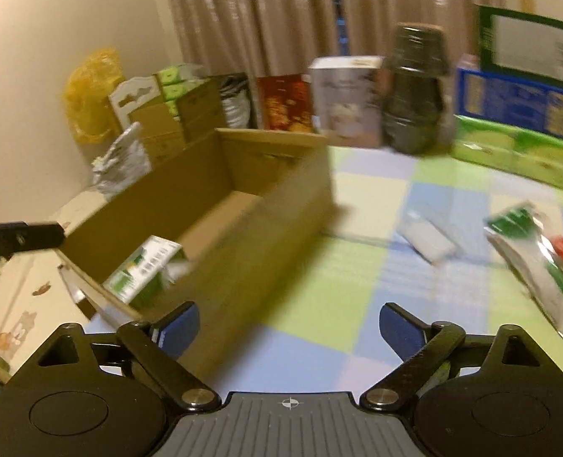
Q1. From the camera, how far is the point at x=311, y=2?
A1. about 1.247 meters

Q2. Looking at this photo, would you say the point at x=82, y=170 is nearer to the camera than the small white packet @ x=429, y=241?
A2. no

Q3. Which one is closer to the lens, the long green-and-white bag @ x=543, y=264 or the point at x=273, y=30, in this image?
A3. the long green-and-white bag @ x=543, y=264

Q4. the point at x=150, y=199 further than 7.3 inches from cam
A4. yes

